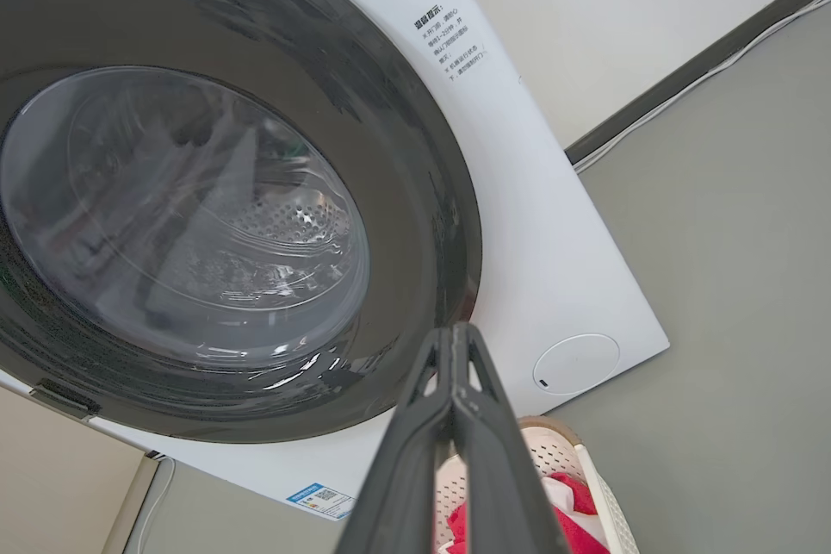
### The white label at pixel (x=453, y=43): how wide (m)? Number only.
0.034

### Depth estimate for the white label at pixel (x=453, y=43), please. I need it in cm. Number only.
31.5

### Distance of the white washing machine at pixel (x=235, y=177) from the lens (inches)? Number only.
15.8

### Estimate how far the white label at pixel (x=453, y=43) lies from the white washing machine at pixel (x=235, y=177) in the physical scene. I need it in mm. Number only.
235

